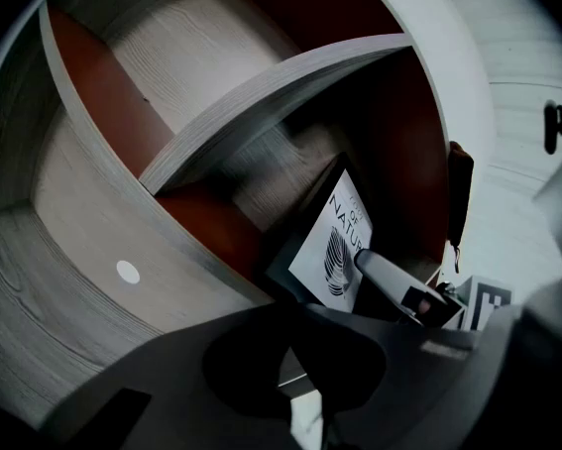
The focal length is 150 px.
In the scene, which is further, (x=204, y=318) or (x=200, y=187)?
(x=204, y=318)

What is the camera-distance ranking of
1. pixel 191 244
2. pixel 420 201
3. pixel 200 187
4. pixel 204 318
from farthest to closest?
1. pixel 204 318
2. pixel 420 201
3. pixel 200 187
4. pixel 191 244

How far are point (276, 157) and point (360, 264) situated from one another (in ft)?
0.565

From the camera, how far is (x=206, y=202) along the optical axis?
11.6 cm

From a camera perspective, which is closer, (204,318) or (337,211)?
(337,211)

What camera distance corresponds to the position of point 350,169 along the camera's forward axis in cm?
20.4

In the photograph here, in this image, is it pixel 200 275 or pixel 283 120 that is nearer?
pixel 283 120

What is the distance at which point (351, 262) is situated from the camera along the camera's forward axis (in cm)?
17.9

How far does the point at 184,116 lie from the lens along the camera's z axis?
5.48 inches

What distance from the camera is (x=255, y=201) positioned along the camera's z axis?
20.3 centimetres

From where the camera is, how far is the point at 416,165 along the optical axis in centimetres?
13.6

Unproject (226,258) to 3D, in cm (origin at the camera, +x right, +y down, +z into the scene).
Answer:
(-3.2, 1.9, 8.3)

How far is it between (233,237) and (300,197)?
0.130 metres

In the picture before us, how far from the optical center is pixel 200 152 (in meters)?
0.063

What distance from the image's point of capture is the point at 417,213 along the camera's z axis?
0.591 ft

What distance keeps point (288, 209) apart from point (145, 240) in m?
0.223

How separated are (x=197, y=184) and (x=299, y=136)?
14.5 centimetres

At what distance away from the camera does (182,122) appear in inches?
5.57

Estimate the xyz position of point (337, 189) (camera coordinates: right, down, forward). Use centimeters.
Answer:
(6.9, -4.3, 17.4)

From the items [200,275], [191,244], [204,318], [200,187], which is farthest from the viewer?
[204,318]

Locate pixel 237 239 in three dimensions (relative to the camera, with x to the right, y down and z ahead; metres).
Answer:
(-0.036, 0.012, 0.121)

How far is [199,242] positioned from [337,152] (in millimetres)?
219

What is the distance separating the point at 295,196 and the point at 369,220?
137 mm
